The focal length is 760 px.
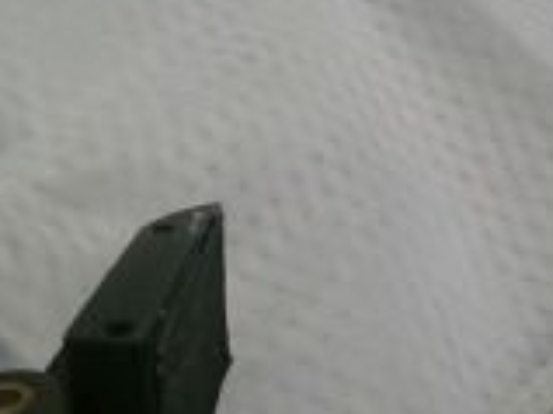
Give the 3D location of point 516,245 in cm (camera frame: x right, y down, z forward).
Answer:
(5.8, 0.9, 17.9)

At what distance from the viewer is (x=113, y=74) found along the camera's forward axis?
17.0 cm

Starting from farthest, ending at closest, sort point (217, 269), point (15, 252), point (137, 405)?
point (15, 252) → point (217, 269) → point (137, 405)

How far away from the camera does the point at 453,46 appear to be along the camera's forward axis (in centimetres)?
19.9

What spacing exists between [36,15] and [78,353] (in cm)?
11.6

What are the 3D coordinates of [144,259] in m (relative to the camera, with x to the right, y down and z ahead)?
(-0.016, 0.006, 0.092)

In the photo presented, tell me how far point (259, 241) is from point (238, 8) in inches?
2.36

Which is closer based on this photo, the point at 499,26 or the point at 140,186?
the point at 140,186

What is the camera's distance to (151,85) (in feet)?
0.562

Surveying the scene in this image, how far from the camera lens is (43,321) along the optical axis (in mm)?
144

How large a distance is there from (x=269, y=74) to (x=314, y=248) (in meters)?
0.044

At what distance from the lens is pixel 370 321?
0.528 ft

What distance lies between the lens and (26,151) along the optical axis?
0.158 m

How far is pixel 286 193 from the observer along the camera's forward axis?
16.9 centimetres

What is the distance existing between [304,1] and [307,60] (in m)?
0.017

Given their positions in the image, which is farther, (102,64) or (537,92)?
(537,92)

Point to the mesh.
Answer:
[384,99]

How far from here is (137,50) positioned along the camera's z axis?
174mm
